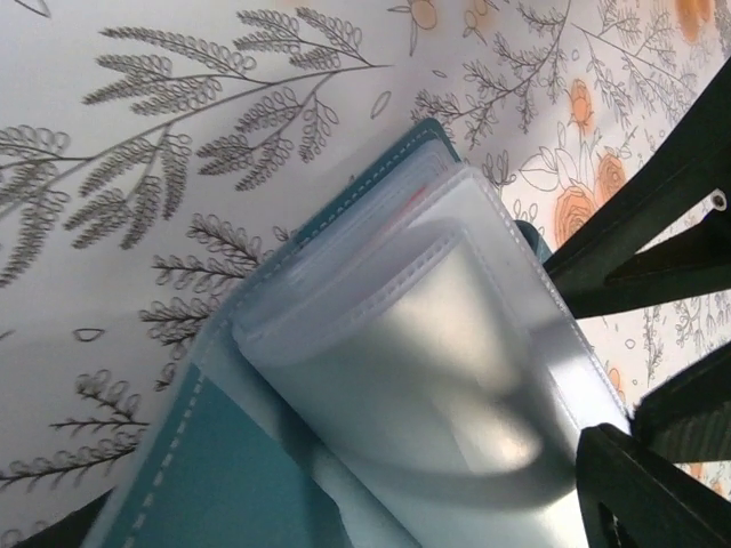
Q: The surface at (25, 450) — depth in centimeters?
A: 8.2
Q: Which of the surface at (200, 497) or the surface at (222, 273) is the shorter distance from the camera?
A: surface at (200, 497)
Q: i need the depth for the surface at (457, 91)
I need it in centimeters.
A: 15.2
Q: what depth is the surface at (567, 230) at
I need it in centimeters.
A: 18.7
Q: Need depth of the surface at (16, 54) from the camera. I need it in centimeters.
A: 8.5
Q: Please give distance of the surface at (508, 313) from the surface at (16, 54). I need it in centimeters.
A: 9.4
